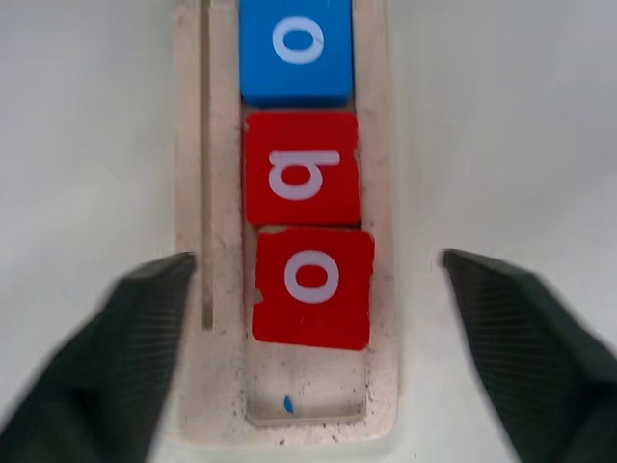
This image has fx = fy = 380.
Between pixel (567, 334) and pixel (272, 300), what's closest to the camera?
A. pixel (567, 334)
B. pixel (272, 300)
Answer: A.
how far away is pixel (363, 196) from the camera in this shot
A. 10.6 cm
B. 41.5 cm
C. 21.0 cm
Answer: A.
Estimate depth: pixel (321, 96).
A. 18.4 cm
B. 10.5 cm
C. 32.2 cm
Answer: B.
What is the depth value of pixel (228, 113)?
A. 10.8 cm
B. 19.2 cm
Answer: A.
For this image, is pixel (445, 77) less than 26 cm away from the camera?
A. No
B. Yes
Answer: B.
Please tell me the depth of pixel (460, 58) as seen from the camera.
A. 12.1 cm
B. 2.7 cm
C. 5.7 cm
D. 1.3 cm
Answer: A.
